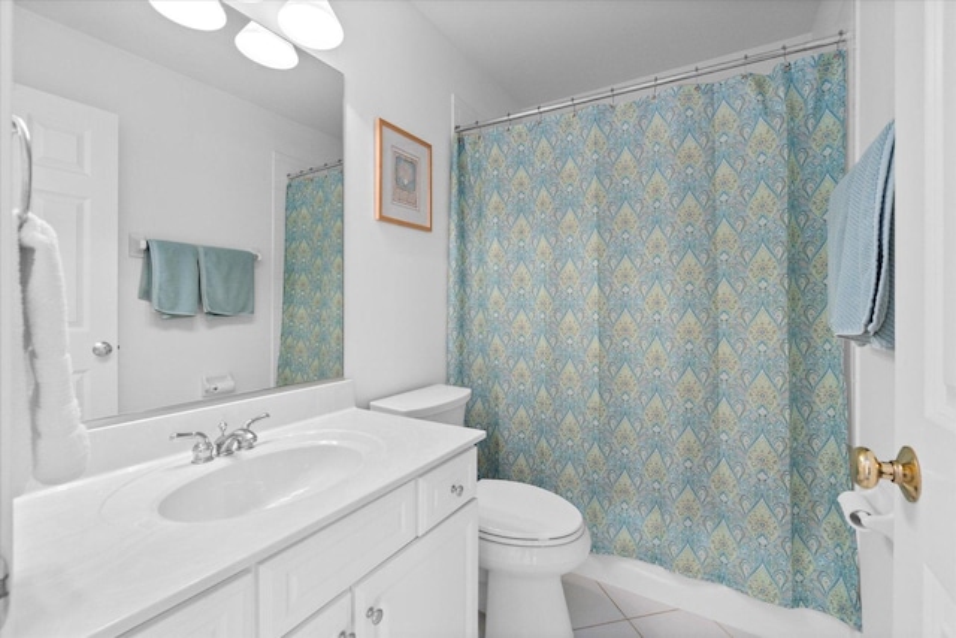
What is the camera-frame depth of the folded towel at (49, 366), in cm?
50.3
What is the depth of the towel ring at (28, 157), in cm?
50.7
